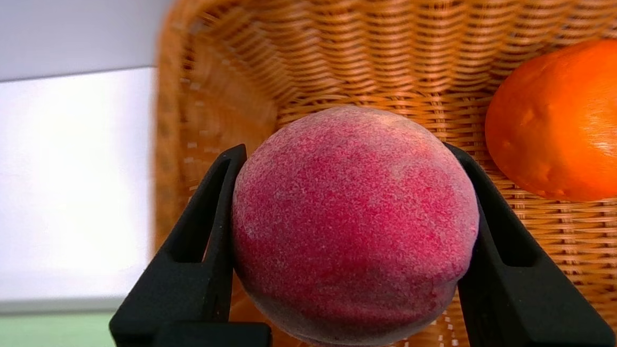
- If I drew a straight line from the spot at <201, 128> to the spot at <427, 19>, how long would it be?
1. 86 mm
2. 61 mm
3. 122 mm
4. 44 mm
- 3
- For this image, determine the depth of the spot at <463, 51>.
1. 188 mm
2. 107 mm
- 1
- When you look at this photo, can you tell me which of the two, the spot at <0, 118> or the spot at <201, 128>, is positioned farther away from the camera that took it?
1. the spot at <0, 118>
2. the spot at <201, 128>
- 1
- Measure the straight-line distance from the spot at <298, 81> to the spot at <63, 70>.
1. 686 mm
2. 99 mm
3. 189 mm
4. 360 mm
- 3
